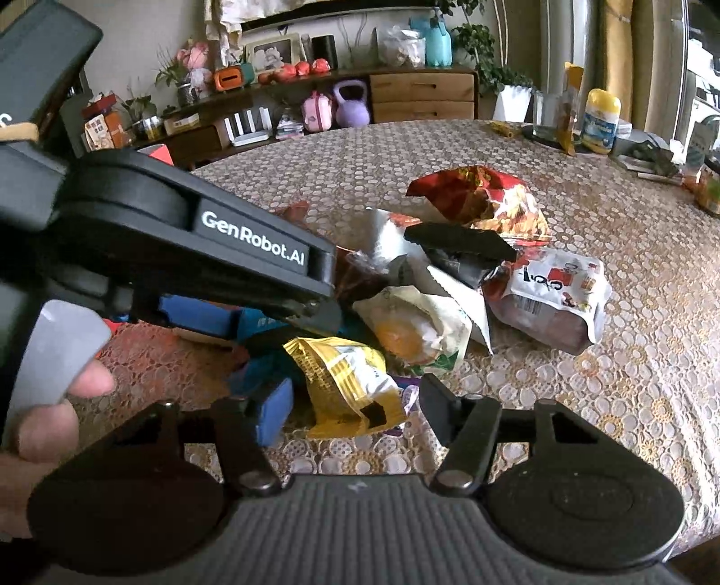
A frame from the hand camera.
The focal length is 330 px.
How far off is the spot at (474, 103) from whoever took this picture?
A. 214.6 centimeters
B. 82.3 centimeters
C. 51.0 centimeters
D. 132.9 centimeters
D. 132.9 centimeters
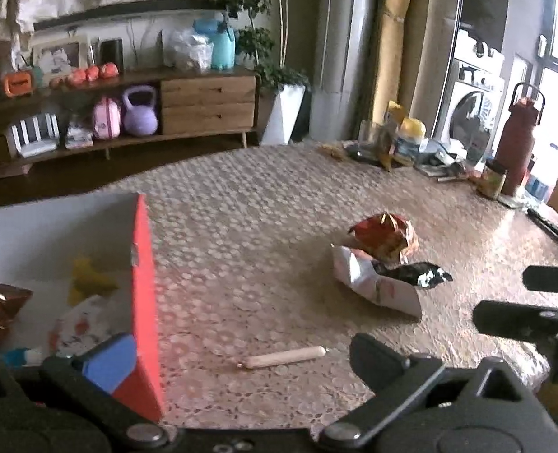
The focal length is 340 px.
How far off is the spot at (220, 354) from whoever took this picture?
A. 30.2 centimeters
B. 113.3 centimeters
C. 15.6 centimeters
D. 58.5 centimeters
A. 30.2 centimeters
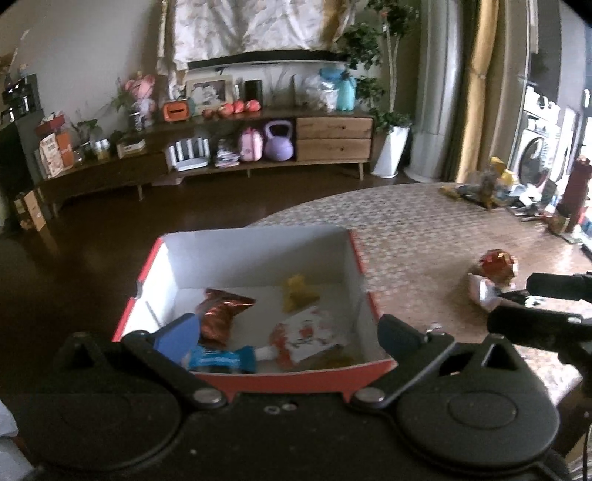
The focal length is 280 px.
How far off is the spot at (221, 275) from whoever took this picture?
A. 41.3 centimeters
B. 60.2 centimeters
A. 41.3 centimeters
